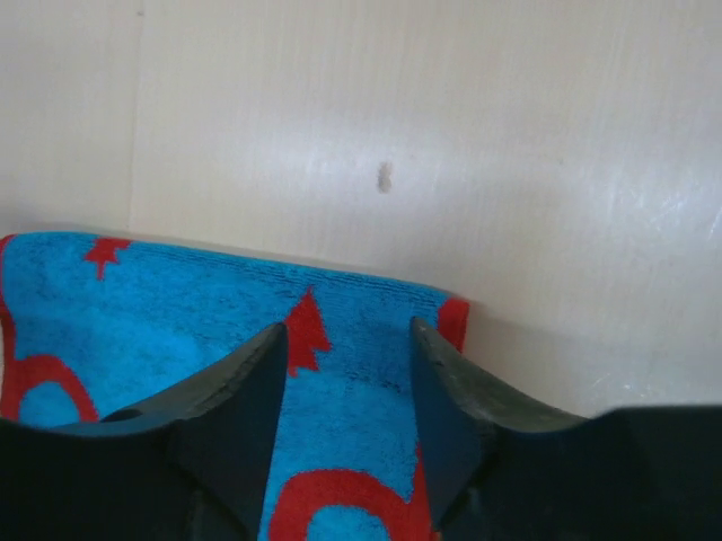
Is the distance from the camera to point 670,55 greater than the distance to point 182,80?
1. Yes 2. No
2

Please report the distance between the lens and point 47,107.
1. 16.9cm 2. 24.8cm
2

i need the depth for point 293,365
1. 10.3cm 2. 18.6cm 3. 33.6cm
2

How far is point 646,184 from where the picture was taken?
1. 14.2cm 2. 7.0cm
1

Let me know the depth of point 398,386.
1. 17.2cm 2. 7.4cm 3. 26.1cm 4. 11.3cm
1

